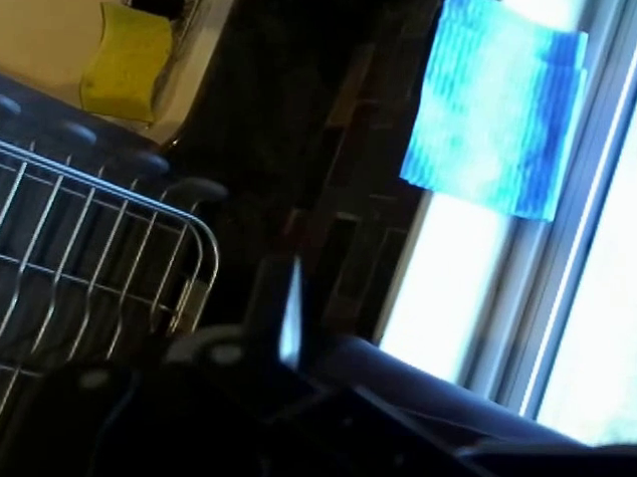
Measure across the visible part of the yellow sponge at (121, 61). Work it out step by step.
Actual size ≈ 6.7 cm
Edges: (95, 55), (160, 72)
Size in the image = √((160 − 95)² + (72 − 55)²) = 67 px
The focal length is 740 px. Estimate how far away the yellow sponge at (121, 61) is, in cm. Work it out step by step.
Depth = focal length × actual size / size in the image = 740 × 6.7 / 67 = 74.0 cm
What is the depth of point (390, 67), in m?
0.751
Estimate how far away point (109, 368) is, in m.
0.109
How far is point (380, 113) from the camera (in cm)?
73.0
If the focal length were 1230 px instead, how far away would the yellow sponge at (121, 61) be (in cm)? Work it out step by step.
Depth = focal length × actual size / size in the image = 1230 × 6.7 / 67 = 123.0 cm
